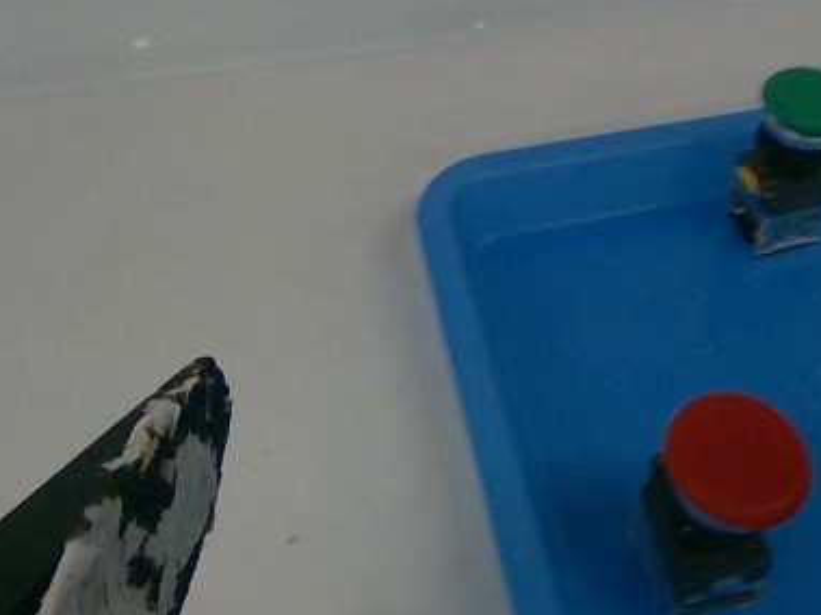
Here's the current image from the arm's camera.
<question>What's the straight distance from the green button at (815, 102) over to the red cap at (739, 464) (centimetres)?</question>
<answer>16.2 centimetres</answer>
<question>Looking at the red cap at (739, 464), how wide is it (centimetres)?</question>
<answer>3.7 centimetres</answer>
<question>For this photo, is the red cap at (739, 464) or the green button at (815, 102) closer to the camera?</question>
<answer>the red cap</answer>
